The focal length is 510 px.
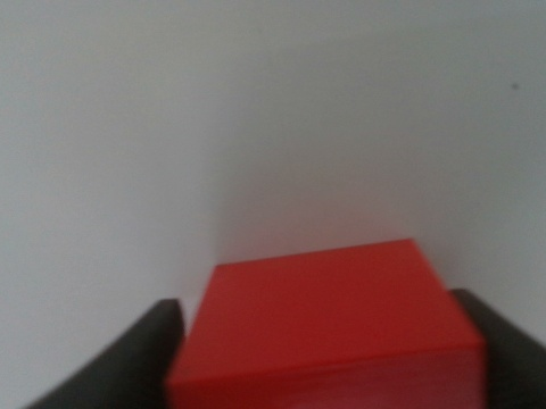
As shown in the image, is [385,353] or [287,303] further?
[287,303]

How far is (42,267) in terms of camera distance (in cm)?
14.0

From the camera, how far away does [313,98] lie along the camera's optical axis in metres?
0.13

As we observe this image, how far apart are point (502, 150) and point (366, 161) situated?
0.03 meters

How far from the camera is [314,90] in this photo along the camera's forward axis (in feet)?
0.41

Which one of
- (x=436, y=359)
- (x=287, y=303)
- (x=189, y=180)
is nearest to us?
(x=436, y=359)

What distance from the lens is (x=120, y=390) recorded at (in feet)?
0.27

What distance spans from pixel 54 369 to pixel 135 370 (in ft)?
0.23

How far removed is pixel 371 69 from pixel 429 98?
0.02 m

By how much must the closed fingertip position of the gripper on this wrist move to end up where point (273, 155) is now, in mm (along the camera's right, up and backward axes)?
(-10, 44, -11)

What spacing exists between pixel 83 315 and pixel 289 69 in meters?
0.09

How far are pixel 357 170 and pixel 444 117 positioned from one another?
2.5 cm

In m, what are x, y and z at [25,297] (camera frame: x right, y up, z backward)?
(-0.066, -0.025, -0.142)

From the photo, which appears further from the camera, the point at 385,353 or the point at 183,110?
the point at 183,110

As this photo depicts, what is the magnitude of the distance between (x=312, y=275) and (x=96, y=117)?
0.07 meters

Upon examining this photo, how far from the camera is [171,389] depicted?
8.9 cm

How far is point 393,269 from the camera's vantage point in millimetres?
119

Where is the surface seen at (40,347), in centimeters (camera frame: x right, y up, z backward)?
(-6.3, -3.9, -14.5)

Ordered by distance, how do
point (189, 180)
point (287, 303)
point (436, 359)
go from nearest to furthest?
point (436, 359), point (287, 303), point (189, 180)

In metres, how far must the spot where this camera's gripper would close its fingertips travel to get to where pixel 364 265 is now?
0.02

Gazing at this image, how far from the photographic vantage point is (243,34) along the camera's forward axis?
0.12m

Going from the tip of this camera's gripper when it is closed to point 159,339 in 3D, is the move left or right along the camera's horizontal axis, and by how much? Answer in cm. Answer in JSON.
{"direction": "left", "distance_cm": 3.2}

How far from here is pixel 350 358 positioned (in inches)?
3.49

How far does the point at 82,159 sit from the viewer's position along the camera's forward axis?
0.13 metres

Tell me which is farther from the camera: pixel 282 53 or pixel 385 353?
pixel 282 53

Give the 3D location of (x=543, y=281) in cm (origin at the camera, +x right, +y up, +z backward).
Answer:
(7.1, -2.0, -13.4)

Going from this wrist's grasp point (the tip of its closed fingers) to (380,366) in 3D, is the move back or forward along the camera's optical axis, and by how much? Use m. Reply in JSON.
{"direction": "back", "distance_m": 0.031}
